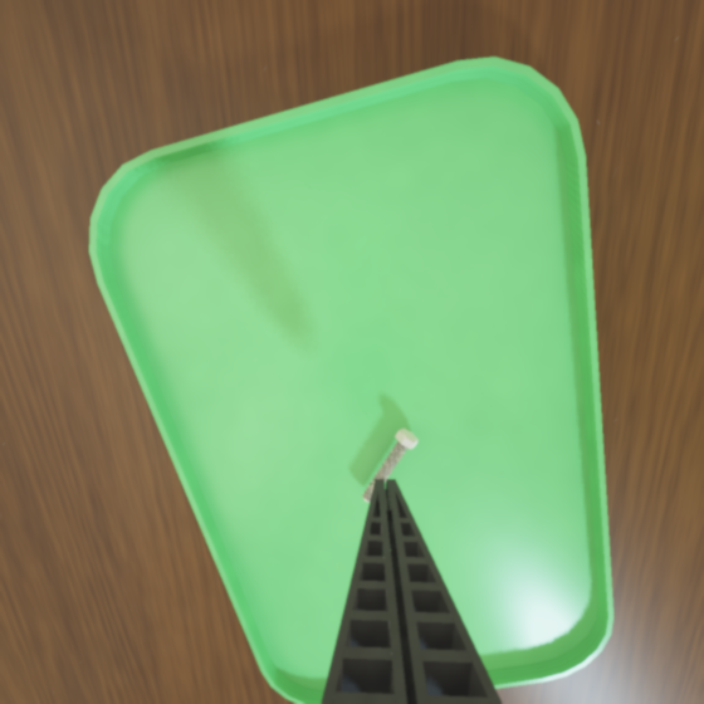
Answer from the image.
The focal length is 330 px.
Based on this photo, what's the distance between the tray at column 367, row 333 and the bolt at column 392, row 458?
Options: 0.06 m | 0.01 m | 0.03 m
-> 0.06 m
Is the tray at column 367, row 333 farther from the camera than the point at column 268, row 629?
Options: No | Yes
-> No
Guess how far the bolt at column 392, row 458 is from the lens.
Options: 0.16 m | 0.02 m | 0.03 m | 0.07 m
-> 0.16 m
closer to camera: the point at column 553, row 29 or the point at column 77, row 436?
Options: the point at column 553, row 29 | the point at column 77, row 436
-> the point at column 553, row 29
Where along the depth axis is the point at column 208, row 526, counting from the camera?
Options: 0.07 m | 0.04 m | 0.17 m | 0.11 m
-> 0.17 m
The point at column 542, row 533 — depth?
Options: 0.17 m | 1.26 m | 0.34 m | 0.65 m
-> 0.17 m
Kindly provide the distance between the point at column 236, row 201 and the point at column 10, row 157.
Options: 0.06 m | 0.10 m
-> 0.10 m
